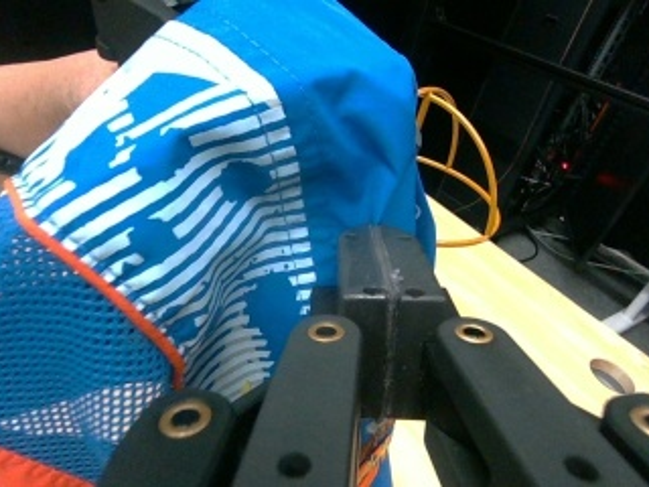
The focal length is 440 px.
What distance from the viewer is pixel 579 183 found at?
2013mm

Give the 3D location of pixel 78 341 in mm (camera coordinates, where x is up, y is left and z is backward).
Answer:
(-22, 54, -96)

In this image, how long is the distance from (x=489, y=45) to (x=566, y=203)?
1.120m

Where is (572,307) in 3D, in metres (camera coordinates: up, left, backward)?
(-0.086, -0.336, -0.589)

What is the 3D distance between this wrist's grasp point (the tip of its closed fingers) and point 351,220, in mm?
16

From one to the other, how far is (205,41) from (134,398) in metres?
0.084

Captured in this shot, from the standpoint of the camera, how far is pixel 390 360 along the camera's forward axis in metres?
0.080

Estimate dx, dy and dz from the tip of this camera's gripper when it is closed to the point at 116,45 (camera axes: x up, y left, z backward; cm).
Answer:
(7.4, 8.1, -3.8)

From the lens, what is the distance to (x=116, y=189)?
9.3 centimetres

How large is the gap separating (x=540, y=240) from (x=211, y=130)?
2.188 meters

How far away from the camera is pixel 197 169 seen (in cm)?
9.8

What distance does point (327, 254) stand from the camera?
12.1 cm

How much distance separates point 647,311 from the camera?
5.424ft

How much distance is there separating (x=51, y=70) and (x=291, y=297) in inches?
7.36

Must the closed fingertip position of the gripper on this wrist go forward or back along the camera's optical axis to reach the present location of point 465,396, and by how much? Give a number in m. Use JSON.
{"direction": "back", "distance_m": 0.054}

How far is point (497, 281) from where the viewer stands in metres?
0.602

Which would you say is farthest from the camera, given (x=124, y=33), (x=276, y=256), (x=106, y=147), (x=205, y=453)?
(x=124, y=33)

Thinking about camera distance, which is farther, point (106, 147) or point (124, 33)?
point (124, 33)

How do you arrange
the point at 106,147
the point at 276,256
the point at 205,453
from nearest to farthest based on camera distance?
the point at 205,453 < the point at 106,147 < the point at 276,256

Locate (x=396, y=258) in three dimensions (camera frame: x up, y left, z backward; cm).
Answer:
(-0.3, -1.5, -9.0)

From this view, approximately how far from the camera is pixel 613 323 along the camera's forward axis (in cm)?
158.2

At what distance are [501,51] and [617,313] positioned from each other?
1071 millimetres

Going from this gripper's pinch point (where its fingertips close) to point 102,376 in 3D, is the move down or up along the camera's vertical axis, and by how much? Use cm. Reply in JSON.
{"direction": "down", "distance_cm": 2.3}

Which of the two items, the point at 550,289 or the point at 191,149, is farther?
the point at 550,289

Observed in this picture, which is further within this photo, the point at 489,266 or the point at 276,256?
the point at 489,266

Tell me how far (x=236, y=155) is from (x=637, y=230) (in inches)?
86.89

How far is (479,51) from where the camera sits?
1.473 m
